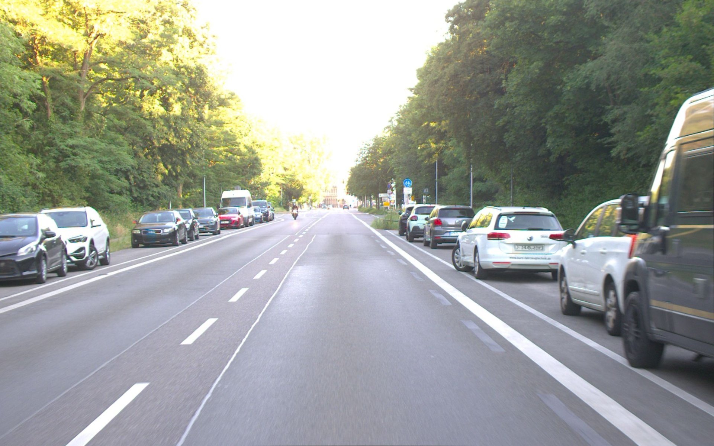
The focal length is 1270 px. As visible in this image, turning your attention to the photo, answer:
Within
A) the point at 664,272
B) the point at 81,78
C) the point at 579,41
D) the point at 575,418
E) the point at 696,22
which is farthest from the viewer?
the point at 81,78

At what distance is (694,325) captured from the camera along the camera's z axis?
1011 cm

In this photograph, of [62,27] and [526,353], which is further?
[62,27]

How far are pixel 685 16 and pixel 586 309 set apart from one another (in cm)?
2158

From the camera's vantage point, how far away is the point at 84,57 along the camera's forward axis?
71538mm

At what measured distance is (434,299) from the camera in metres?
19.8

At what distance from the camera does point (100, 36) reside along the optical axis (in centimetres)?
6645

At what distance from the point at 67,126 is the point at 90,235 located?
38122 mm

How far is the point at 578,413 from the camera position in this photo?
9361 mm

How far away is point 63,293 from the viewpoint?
76.9 feet

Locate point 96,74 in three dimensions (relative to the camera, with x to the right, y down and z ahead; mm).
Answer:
(-14196, -7888, 70108)

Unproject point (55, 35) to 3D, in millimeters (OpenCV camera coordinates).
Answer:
(-15721, -9546, 67054)

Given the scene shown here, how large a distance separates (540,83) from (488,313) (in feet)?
91.3

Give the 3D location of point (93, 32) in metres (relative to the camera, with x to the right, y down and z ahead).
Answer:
(-13.68, -9.65, 66.62)

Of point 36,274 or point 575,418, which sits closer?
point 575,418

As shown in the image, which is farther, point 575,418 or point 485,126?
point 485,126

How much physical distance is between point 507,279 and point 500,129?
104 feet

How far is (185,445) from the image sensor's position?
8.04 meters

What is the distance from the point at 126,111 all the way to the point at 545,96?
110 ft

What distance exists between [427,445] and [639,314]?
4261 mm

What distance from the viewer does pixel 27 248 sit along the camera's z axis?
26274 mm

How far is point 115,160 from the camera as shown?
3041 inches

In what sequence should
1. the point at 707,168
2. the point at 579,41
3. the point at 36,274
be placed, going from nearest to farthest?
1. the point at 707,168
2. the point at 36,274
3. the point at 579,41
